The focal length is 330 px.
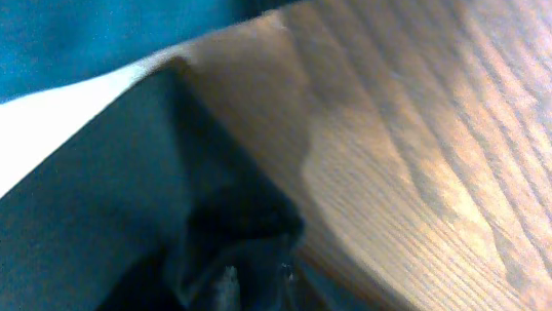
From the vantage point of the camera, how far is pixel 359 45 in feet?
0.438

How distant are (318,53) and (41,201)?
11.9 cm

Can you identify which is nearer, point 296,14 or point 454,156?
point 296,14

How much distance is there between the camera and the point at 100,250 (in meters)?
0.130

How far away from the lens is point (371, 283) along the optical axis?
16.8 centimetres

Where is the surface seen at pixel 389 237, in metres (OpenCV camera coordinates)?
(0.055, 0.040, 0.163)

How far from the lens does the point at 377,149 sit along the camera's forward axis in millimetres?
148

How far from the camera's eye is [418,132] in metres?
0.151

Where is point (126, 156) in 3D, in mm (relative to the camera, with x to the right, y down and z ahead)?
(-56, 0, 123)

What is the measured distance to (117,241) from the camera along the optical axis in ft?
0.428

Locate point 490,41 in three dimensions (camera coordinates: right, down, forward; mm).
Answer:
(92, -49, 147)

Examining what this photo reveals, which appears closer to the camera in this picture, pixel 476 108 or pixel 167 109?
pixel 167 109

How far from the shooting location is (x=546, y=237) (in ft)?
0.619

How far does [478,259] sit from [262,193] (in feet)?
0.417

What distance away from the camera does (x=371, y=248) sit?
0.162 meters

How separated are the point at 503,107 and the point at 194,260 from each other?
6.12 inches

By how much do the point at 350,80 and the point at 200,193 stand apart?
76 millimetres

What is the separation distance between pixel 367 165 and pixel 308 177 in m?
0.028

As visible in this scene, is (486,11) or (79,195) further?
(486,11)

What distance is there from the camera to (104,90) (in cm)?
11.6

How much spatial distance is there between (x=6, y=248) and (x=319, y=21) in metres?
0.147
